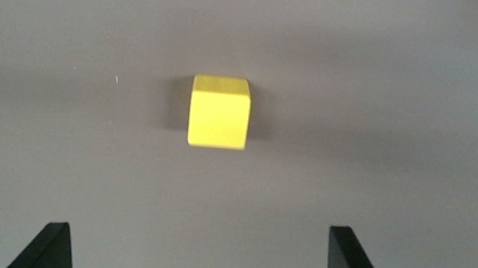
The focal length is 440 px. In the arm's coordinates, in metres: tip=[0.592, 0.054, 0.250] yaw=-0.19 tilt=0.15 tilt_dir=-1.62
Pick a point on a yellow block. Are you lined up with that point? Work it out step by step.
Yellow block: pixel (221, 98)
Spot straight below the gripper: (212, 68)
Error right in the image: about 0.008 m
Error up in the image: about -0.014 m
Image right, in the arm's axes = (cos(yaw), sin(yaw)) = (cos(-0.19), sin(-0.19)) = (0.982, -0.189)
Image up, in the arm's axes = (-sin(yaw), cos(yaw)) = (0.189, 0.982)
Move = error right * image right + error up * image up = 0.008 * (0.982, -0.189) + (-0.014) * (0.189, 0.982) = (0.005, -0.015) m
Goal = tip + move = (0.592, 0.054) + (0.005, -0.015) = (0.597, 0.039) m
Length of the move = sqrt(0.005^2 + (-0.015)^2) = 0.016 m
Lined up (within 0.02 m)? 0.016 < 0.02, so yes
